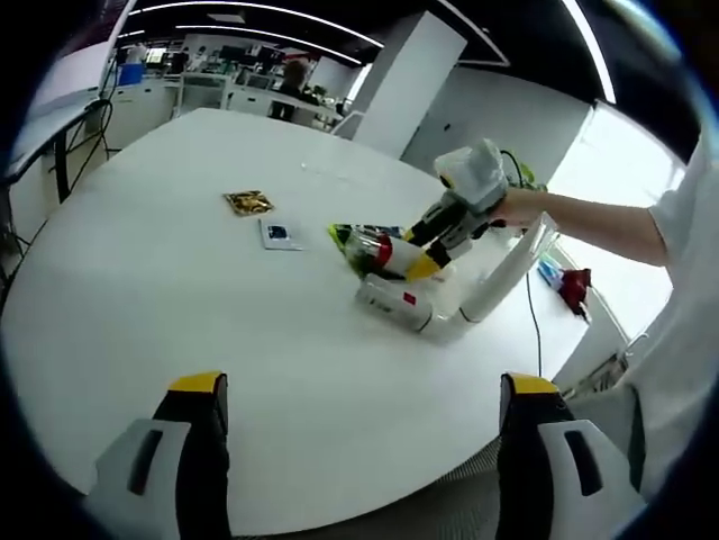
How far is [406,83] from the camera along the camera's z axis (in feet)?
7.078

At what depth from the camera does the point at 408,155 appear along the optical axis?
3585 mm

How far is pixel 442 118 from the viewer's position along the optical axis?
117.00 inches

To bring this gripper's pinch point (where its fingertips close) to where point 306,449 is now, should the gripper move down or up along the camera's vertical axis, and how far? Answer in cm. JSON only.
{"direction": "down", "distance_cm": 7.4}

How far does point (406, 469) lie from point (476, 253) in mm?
569

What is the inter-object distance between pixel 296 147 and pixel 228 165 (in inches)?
11.40

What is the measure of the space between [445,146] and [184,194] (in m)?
3.474

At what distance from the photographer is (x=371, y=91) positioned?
2.265m

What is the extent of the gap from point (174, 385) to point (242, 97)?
242.1cm

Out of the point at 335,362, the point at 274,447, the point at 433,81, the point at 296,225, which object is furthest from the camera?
the point at 433,81

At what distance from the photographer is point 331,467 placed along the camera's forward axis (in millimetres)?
123

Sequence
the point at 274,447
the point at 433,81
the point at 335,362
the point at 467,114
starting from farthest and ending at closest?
the point at 467,114, the point at 433,81, the point at 335,362, the point at 274,447

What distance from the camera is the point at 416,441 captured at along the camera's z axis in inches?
6.35

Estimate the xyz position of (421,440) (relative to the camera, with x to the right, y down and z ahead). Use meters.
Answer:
(0.050, 0.149, 0.163)

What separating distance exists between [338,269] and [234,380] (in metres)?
0.181

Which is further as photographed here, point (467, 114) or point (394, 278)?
point (467, 114)

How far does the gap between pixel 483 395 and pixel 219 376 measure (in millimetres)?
273

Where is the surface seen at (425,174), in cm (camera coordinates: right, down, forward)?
(34.4, -53.1, 123.0)

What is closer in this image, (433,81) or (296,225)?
(296,225)

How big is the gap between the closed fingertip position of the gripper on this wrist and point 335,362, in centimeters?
7.8

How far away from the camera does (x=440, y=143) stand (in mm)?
3017

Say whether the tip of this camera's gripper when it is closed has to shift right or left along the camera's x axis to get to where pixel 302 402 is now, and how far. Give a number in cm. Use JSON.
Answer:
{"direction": "left", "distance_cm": 4.3}

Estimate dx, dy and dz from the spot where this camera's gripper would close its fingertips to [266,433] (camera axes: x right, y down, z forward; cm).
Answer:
(-6.4, 6.1, -0.1)

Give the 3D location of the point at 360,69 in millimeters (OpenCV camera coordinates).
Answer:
(-103, -5273, 4605)

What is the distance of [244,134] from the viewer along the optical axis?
547 millimetres

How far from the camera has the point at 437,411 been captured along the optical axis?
193 millimetres

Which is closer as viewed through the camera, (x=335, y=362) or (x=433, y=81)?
(x=335, y=362)
